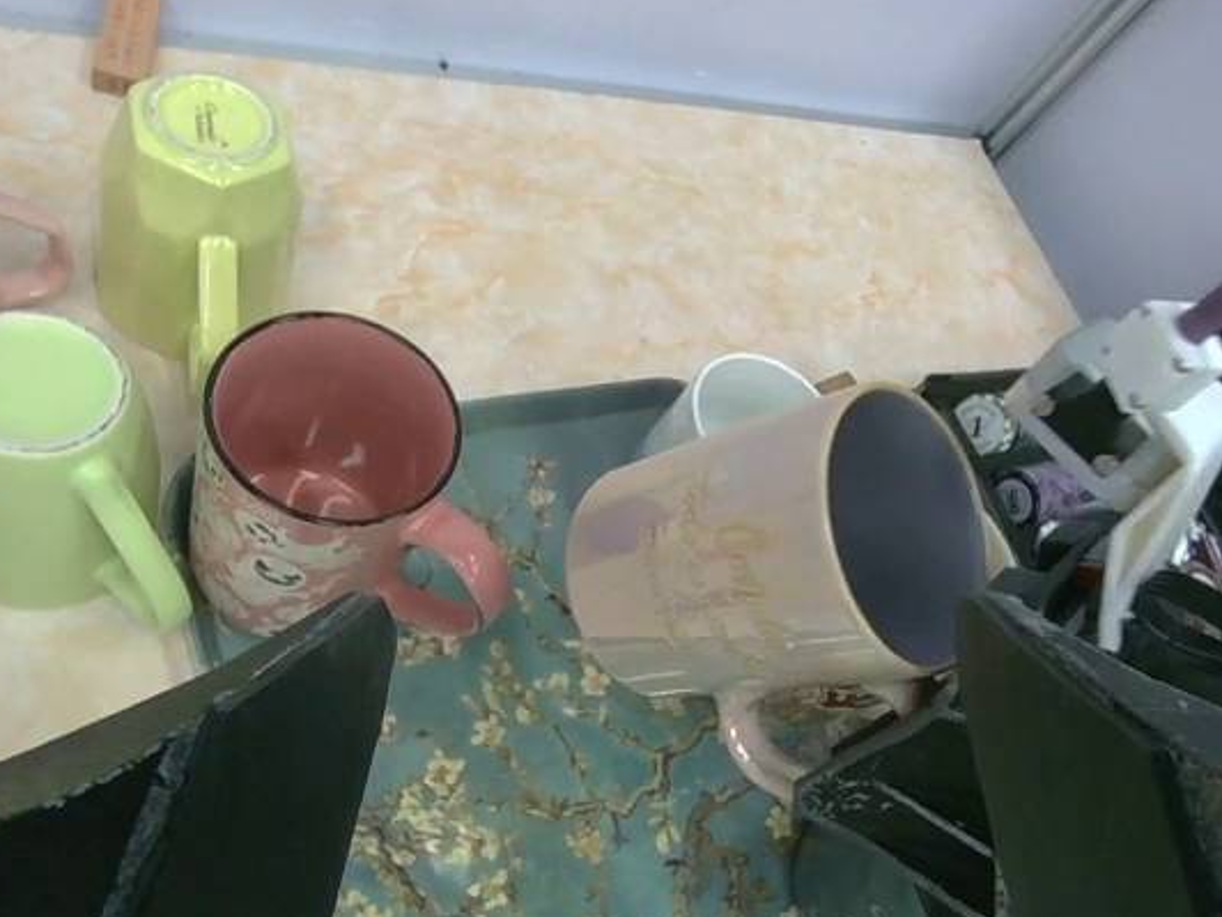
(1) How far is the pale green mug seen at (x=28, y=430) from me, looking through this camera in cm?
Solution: Around 31.6 centimeters.
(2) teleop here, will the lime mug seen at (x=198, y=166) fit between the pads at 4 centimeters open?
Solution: Nope.
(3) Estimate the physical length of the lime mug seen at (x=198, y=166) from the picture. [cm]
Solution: Around 13.1 centimeters.
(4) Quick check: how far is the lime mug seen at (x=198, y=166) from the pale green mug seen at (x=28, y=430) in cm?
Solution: Around 12.6 centimeters.
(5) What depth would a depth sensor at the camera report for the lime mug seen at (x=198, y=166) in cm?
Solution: Around 38.1 centimeters.
